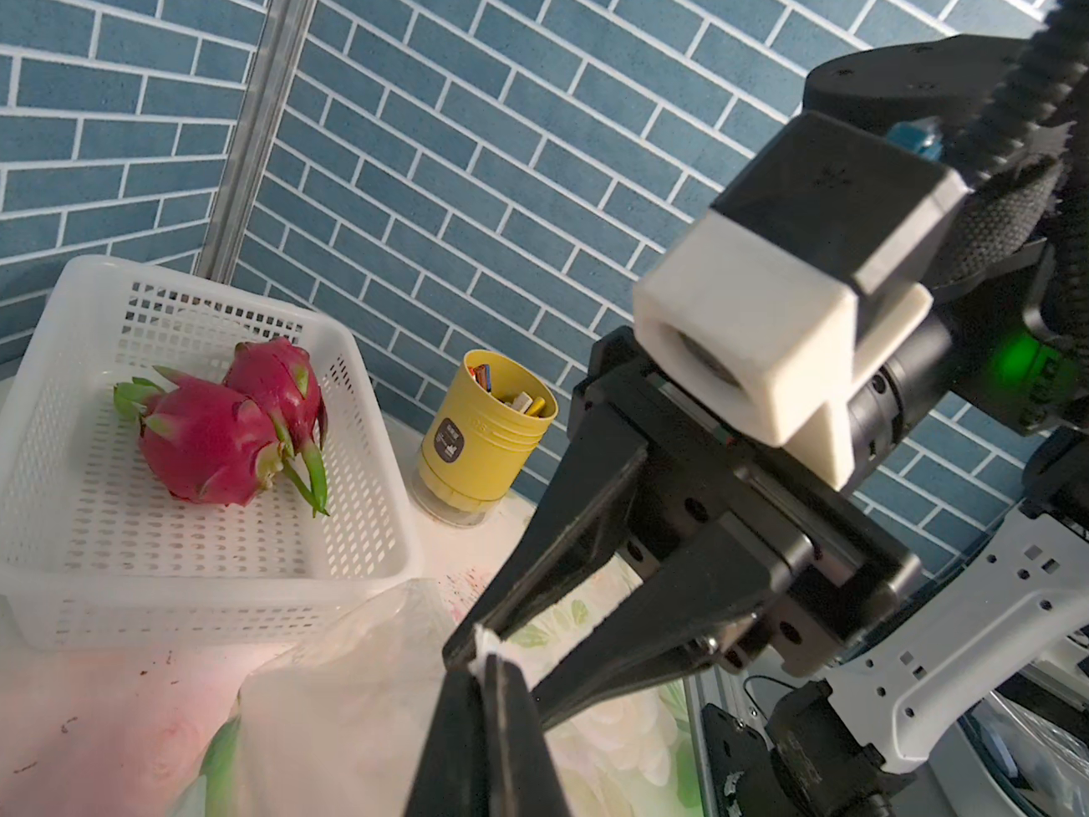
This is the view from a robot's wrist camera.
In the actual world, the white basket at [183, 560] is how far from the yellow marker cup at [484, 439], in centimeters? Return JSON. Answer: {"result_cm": 27.7}
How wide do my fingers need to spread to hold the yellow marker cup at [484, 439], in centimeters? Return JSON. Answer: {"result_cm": 10.4}
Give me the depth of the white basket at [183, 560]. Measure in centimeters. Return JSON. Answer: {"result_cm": 43.0}
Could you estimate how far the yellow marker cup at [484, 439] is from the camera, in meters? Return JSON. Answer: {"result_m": 0.569}
